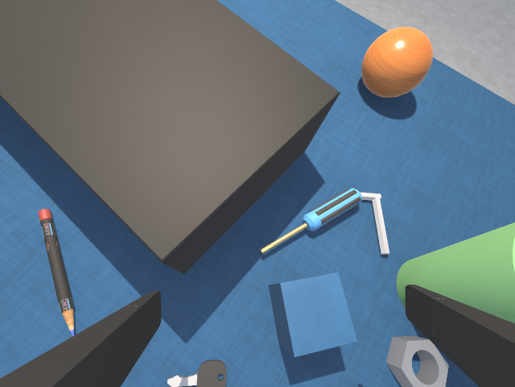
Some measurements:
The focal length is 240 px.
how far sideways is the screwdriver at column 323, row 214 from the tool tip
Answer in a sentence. The horizontal offset in the image from the tool tip to the screwdriver at column 323, row 214 is 45 mm to the right.
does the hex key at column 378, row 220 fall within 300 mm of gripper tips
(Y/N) Y
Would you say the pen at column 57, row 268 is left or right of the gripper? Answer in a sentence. Relative to my fingers, the pen at column 57, row 268 is on my left.
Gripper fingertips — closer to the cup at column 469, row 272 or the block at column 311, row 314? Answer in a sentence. Of the cup at column 469, row 272 and the block at column 311, row 314, the one with less distance to the fingertips is the block.
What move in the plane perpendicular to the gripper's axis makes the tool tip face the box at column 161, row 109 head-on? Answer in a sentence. In the plane perpendicular to the gripper's axis, the tool must move to align with the box at column 161, row 109 by 67 mm to the left and 95 mm up.
